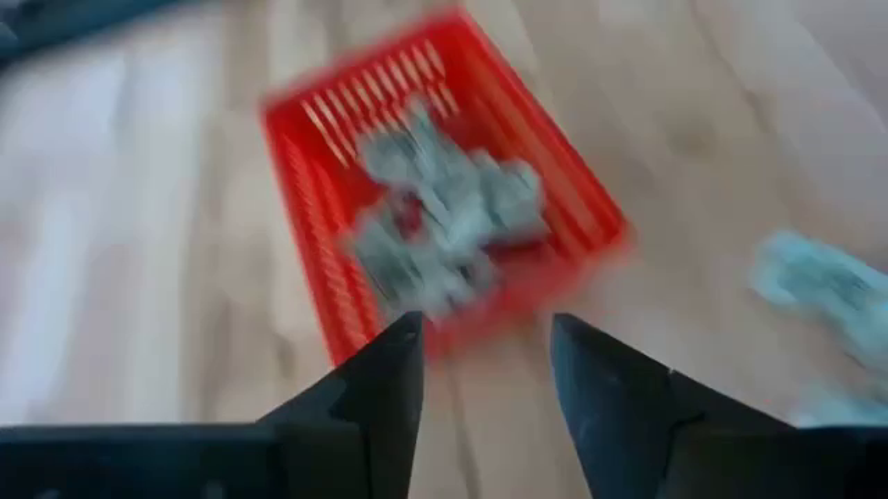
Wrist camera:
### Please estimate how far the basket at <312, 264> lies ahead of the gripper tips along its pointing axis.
6.5 cm

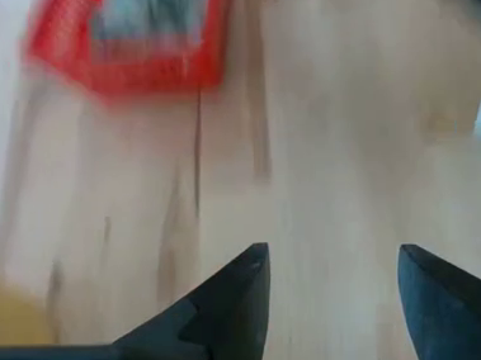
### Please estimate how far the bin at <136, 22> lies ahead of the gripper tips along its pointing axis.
17.6 cm

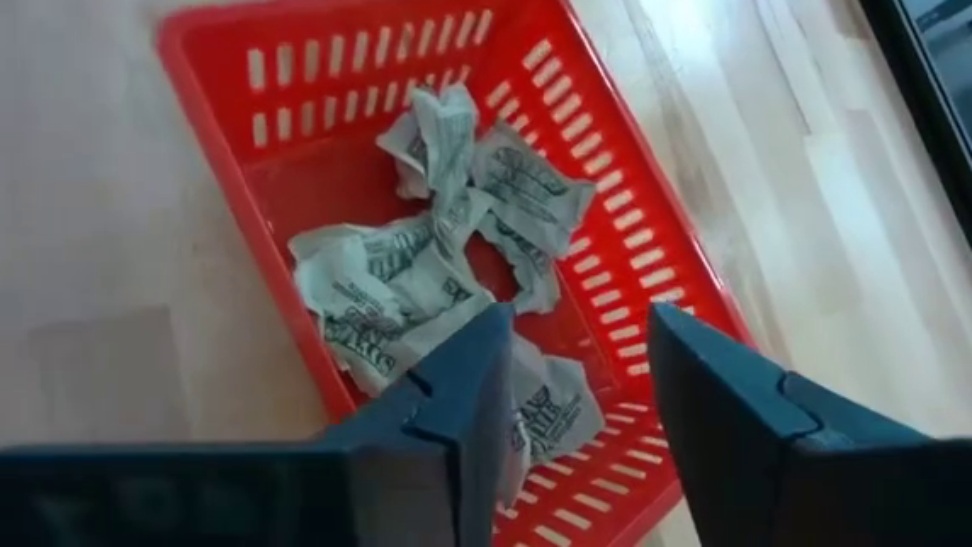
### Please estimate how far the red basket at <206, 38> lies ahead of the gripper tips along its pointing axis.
3.4 cm

